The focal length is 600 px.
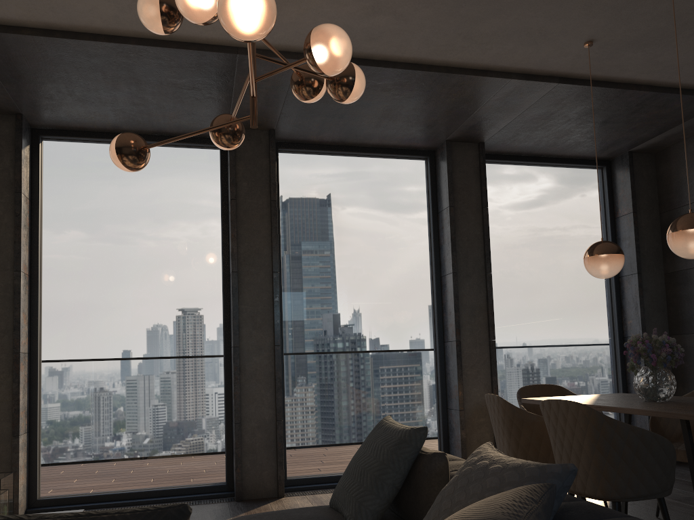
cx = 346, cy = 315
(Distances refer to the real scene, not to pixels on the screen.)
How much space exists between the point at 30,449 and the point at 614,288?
17.8 feet

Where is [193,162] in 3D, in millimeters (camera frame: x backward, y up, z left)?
(-5098, 1302, 1308)

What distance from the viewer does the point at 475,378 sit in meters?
5.26

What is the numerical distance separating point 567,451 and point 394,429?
884 mm

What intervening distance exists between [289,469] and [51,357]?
211 cm

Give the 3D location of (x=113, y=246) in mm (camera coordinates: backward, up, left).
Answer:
(-4882, 555, 1905)

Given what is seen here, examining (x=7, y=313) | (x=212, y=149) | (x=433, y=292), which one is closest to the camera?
(x=7, y=313)

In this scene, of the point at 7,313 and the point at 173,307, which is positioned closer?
the point at 7,313

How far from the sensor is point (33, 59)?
375 cm

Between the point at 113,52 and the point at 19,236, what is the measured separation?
162 centimetres

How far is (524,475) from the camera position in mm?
1740

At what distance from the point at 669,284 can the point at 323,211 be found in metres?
3.41

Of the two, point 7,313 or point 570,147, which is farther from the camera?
point 570,147

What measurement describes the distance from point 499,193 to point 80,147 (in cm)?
375

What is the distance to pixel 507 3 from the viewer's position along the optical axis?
11.2ft

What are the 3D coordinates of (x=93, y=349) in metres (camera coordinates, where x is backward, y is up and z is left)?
(-4.78, -0.27, 2.03)

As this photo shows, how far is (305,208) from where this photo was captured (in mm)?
5300

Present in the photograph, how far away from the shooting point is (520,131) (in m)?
5.23

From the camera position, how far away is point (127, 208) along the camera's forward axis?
494 cm

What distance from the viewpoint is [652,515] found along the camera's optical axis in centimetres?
383

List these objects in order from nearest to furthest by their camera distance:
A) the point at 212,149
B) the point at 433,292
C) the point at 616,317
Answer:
the point at 212,149 → the point at 433,292 → the point at 616,317

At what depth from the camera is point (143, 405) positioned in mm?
4827

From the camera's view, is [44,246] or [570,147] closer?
[44,246]
